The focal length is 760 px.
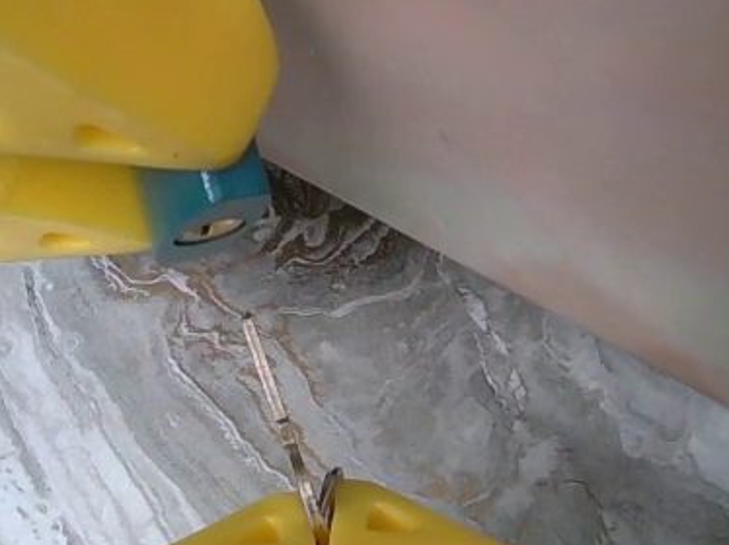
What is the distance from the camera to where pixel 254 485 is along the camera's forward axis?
146 mm

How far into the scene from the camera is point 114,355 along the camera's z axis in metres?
0.163

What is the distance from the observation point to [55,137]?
69 mm

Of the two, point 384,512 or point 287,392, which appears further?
point 287,392

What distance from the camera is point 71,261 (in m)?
0.176

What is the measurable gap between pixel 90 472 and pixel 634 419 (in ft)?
0.346

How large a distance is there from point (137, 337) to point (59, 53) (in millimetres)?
113

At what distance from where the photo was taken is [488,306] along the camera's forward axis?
0.159 m

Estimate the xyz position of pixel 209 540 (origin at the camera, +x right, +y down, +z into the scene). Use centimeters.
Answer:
(-1.6, 2.8, 7.8)

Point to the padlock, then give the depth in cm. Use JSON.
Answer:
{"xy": [207, 207], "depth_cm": 8.7}

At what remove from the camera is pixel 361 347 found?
157mm

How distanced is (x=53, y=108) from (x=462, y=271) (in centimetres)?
11.2

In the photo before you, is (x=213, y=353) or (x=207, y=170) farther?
(x=213, y=353)

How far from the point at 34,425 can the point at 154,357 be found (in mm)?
29

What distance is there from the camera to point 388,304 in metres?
0.162

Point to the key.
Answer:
(279, 407)

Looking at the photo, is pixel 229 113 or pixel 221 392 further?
pixel 221 392

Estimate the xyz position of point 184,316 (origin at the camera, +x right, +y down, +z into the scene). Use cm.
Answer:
(-4.0, 1.0, 16.6)

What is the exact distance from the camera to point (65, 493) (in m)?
0.150
